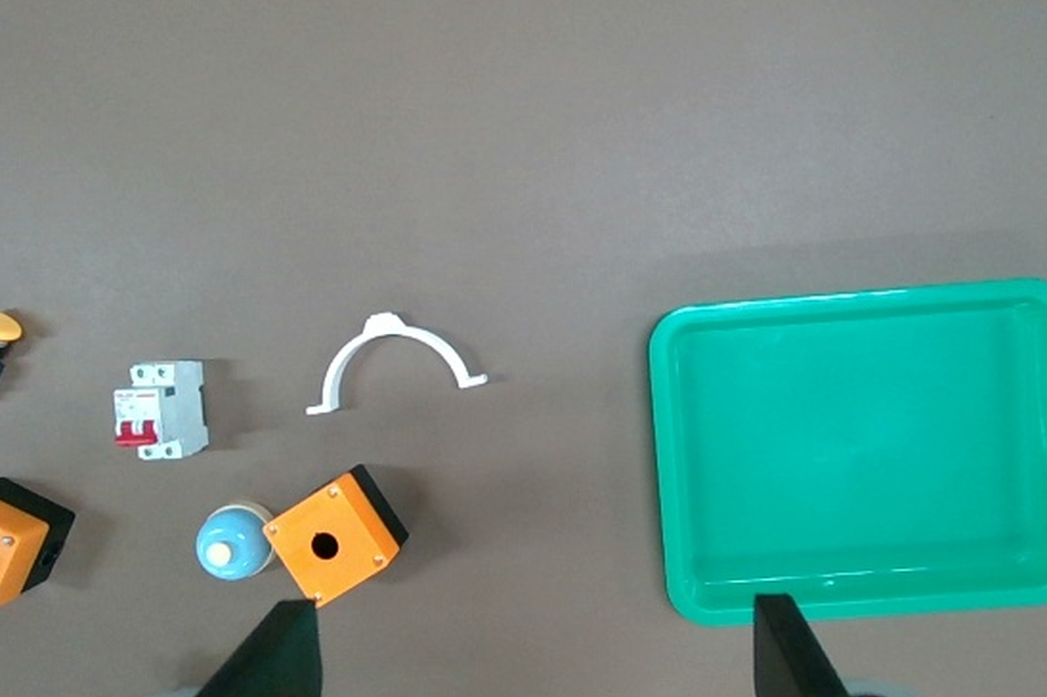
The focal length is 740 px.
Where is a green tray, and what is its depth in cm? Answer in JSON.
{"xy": [868, 451], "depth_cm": 61.1}
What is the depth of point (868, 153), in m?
0.591
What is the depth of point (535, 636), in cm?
63.5
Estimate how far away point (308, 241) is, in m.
0.615
